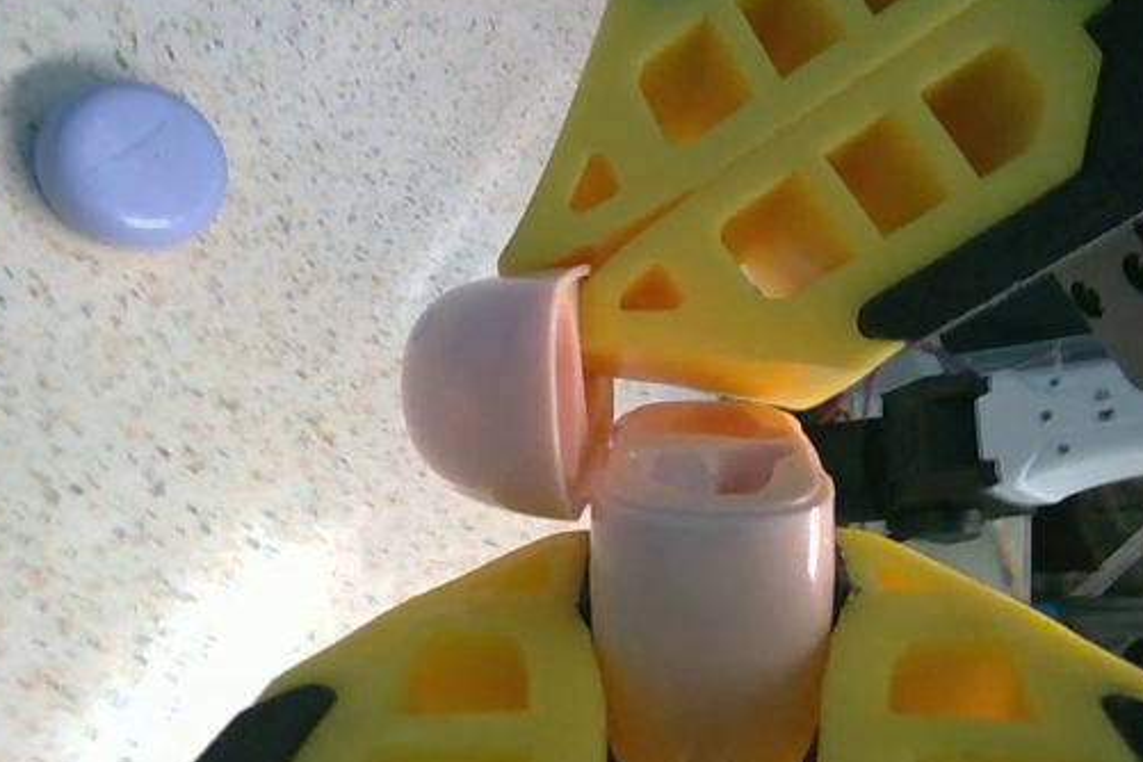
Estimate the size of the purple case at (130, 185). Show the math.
True size: about 4.7 cm
Edge pixels: (130, 80), (130, 247)
Apparent size = 247 - 80 = 167 px
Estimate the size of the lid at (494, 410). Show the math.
True size: about 2.0 cm
Edge pixels: (493, 278), (496, 504)
Apparent size = sqrt((496 - 493)^2 + (504 - 278)^2) = 226 px
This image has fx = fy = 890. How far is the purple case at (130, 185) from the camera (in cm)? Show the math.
Depth = focal length * true size / apparent size = 890 * 4.7 / 167 = 25.0 cm
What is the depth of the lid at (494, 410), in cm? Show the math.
Depth = focal length * true size / apparent size = 890 * 2.0 / 226 = 7.9 cm
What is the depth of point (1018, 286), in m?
0.083
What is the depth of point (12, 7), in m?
0.245
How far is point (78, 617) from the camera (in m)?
0.230
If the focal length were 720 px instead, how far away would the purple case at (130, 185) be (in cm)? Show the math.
Depth = focal length * true size / apparent size = 720 * 4.7 / 167 = 20.3 cm
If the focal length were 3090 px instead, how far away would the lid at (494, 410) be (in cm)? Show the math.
Depth = focal length * true size / apparent size = 3090 * 2.0 / 226 = 27.3 cm
